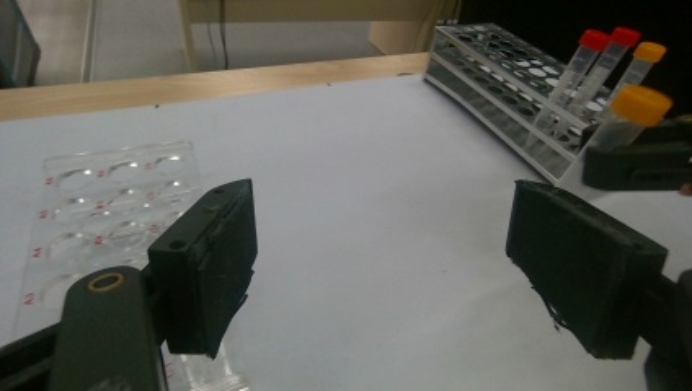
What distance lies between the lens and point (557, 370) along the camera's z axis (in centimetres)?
22.6

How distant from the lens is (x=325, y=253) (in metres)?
0.266

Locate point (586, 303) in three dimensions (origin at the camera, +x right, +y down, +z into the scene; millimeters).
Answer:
(51, 23, 74)

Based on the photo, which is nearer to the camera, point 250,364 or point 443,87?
point 250,364

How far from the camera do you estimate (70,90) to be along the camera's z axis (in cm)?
40.2

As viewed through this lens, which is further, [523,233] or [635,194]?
[635,194]

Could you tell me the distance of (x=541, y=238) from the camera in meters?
0.088

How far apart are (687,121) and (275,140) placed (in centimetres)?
30.3

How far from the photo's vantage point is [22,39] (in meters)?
1.378

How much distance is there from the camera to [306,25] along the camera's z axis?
7.737ft

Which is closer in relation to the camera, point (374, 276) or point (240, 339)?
point (240, 339)

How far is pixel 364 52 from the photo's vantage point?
7.178ft

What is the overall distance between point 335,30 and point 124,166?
2.428 metres

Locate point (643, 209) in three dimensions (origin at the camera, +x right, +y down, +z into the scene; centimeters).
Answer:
(30.3, 1.4, 35.6)

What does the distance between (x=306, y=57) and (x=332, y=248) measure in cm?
195.0

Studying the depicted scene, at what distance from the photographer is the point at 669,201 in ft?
1.224

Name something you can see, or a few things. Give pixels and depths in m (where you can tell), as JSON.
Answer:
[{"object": "rack", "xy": [498, 80]}, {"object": "held tube", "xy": [640, 103], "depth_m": 0.158}, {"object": "well plate", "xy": [105, 196], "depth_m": 0.187}]
